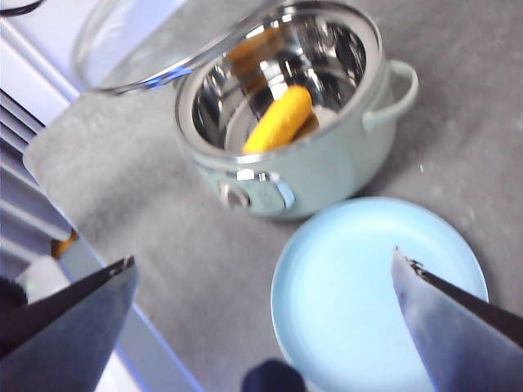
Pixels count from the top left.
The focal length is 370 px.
Looking through the wrist camera, the vertical separation between the gripper's forward line and the plate located at [372, 286] is 0.150 metres down.
Distance from the claw tips to the yellow-orange corn located at [278, 120] is estimated at 0.315 metres.
Taken left-right from the claw, the plate located at [372, 286] is located 0.106 metres right.
The axial distance from the jaws to the plate located at [372, 286] is 0.200 metres.
